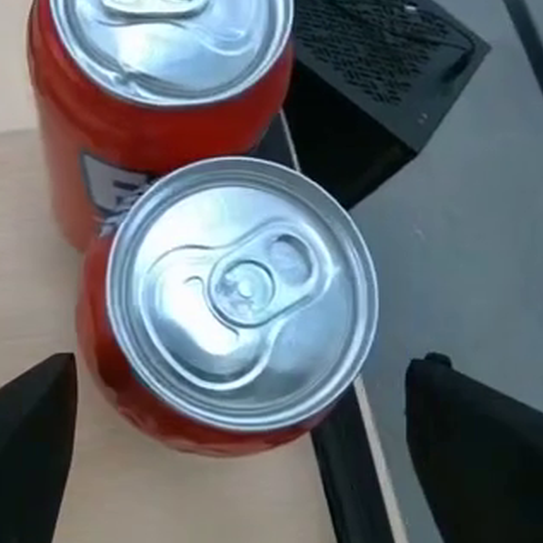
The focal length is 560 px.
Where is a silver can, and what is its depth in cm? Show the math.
Pixel: (173, 38)
Opposite edges: (64, 41), (286, 41)
Apparent span = 286 - 64 = 222 px
Physical span ≈ 4.8 cm
Depth = focal length · physical span / apparent span = 560 · 4.8 / 222 = 12.1 cm
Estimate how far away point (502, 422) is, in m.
0.078
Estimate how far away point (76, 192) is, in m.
0.148
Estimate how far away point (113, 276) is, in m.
0.097
